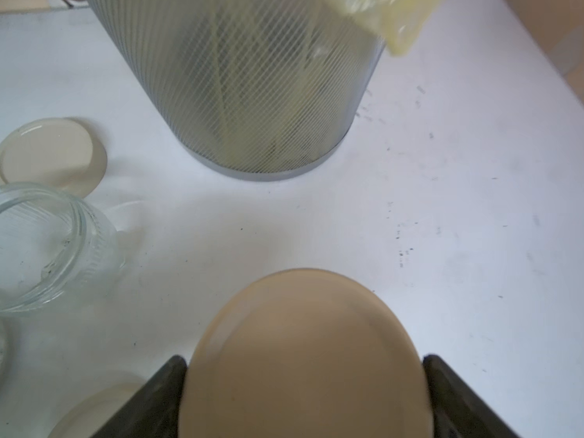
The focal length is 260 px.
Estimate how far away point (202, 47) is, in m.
0.14
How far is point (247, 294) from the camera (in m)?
0.09
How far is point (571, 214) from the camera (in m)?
0.30
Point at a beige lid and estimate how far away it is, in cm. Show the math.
Location: (305, 374)
Opposite edges: (190, 363), (420, 363)
Span in pixels = 420 - 190 = 230 px
Actual span ≈ 7.1 cm
Distance = focal length * actual span / span in pixels = 260 * 7.1 / 230 = 8.0 cm
